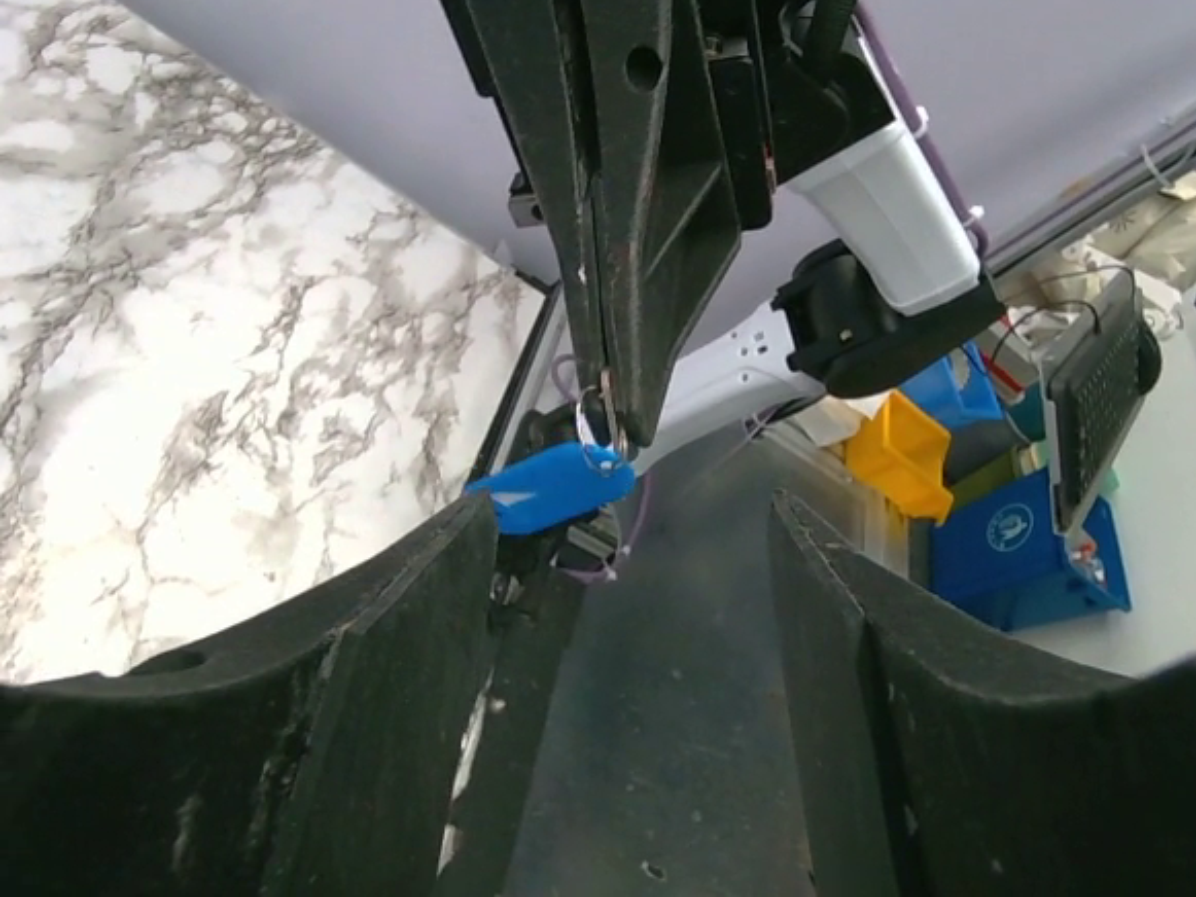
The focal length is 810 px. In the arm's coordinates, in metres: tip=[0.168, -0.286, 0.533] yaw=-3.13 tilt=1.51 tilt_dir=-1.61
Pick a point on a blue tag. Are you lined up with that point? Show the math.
Blue tag: at (569, 480)
Where the gripper would land if it went straight down: (140, 837)
Error right in the image ≈ 0.003 m
Error up in the image ≈ 0.022 m
Image right, in the arm's axes = (cos(yaw), sin(yaw)) = (cos(-3.13), sin(-3.13)) = (-1.000, -0.012)
Image up, in the arm's axes = (-sin(yaw), cos(yaw)) = (0.012, -1.000)
Move = error right * image right + error up * image up = 0.003 * (-1.000, -0.012) + 0.022 * (0.012, -1.000) = (-0.003, -0.022) m
New position = tip + move = (0.168, -0.286) + (-0.003, -0.022) = (0.165, -0.308) m
Length of the move = sqrt((-0.003)^2 + (-0.022)^2) = 0.022 m
Lined up (within 0.02 m)? 0.022 >= 0.02, so no
